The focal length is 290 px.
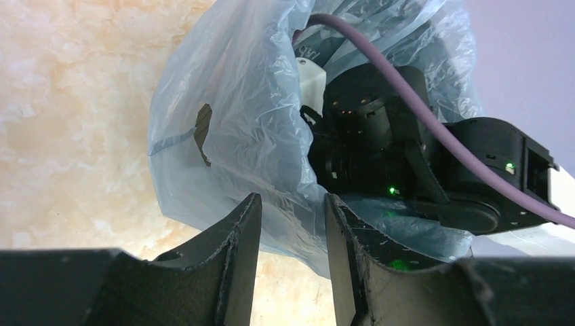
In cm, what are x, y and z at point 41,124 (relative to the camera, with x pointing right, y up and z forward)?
(-26.3, 4.0, 30.4)

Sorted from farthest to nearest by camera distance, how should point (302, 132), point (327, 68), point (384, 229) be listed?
point (327, 68)
point (384, 229)
point (302, 132)

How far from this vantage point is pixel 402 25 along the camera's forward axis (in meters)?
0.26

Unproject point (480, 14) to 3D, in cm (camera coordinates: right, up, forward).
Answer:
(43.8, 34.5, 67.4)

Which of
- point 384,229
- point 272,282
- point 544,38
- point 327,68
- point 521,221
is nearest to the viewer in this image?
point 521,221

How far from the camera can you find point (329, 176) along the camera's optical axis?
0.28 meters

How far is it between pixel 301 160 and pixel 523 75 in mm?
735

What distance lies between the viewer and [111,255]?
34 millimetres

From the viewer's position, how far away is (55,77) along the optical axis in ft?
1.04

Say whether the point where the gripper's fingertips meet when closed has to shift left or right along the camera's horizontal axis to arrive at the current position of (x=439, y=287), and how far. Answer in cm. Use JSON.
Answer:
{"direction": "right", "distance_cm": 1.9}

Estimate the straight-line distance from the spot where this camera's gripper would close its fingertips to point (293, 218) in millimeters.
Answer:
11

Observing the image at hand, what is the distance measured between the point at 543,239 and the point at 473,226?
5.5 cm

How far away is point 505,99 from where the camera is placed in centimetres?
67.6

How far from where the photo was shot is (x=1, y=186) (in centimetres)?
27.9

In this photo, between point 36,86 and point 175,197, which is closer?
point 175,197

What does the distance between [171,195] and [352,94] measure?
0.15 meters

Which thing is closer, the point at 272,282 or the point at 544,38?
the point at 272,282

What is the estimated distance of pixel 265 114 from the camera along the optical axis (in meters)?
0.14

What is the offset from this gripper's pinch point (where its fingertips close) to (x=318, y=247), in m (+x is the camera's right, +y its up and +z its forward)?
(0.014, -0.026, 0.007)

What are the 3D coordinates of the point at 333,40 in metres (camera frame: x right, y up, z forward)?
(0.036, 0.108, 0.257)

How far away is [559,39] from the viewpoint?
0.58m

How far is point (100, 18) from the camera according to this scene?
13.87 inches

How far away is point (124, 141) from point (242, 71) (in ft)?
0.86

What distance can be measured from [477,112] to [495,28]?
0.54 m

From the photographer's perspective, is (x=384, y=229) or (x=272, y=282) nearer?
(x=384, y=229)

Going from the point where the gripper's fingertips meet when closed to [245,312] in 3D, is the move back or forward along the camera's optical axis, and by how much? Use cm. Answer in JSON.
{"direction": "back", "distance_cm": 4.4}

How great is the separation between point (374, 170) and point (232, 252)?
0.18m
